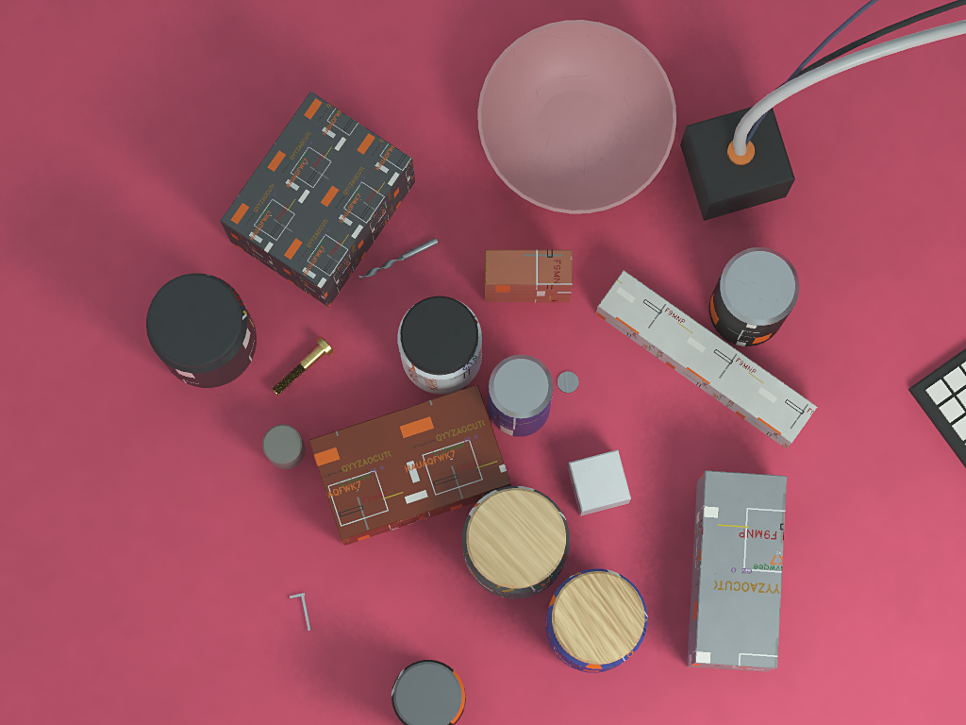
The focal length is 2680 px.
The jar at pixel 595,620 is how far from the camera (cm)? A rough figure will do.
218
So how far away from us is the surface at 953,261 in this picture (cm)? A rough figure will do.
235
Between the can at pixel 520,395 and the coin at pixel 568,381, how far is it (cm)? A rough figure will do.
14
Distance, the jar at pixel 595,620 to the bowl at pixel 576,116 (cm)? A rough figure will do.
46
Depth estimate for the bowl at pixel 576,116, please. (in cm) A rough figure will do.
237
